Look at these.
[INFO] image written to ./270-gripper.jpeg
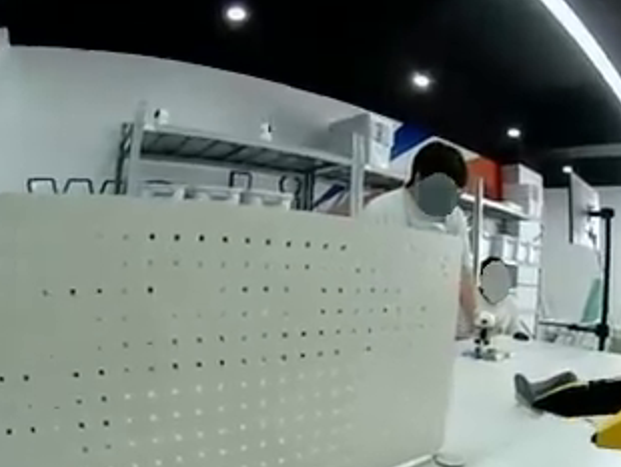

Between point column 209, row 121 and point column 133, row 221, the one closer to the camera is point column 133, row 221.
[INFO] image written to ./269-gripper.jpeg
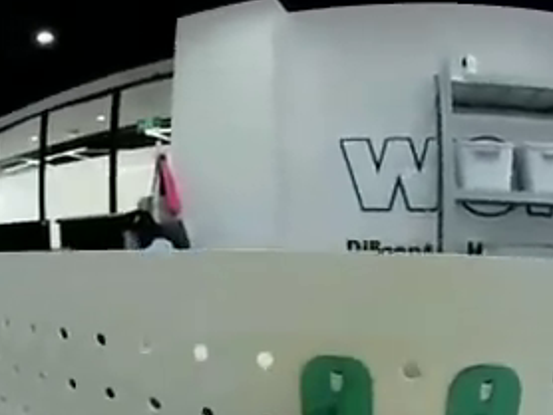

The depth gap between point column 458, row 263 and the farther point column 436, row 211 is 2.273 m.
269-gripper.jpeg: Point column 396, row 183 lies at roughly 2.479 m from the camera.
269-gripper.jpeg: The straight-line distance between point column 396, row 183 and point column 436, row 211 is 0.293 m.
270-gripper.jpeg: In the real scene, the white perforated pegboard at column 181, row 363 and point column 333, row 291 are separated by 0.202 m, point to point.
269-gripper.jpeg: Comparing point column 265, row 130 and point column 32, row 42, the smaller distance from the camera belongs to point column 265, row 130.
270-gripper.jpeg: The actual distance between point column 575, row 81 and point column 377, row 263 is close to 4.032 m.
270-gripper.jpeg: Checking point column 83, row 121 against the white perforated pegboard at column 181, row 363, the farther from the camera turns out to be point column 83, row 121.
